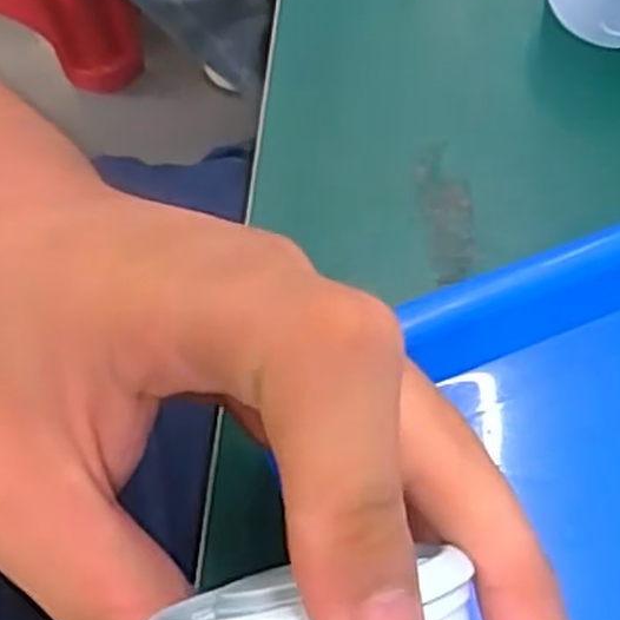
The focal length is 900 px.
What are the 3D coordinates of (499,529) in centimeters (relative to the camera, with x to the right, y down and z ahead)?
(3.3, 3.8, 15.5)

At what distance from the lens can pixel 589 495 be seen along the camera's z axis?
0.275 m

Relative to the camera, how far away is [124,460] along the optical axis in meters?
0.178

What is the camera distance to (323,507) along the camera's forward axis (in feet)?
0.408

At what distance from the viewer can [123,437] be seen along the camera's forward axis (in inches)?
6.81

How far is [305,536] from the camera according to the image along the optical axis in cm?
12.5

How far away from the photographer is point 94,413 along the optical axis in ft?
0.554

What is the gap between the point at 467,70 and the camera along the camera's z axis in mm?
333

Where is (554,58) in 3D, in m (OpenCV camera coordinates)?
(0.096, -0.098, 0.338)

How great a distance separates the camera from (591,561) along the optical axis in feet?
0.895

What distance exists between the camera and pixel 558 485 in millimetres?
275

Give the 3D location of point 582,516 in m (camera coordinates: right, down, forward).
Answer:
(0.085, 0.064, 0.274)
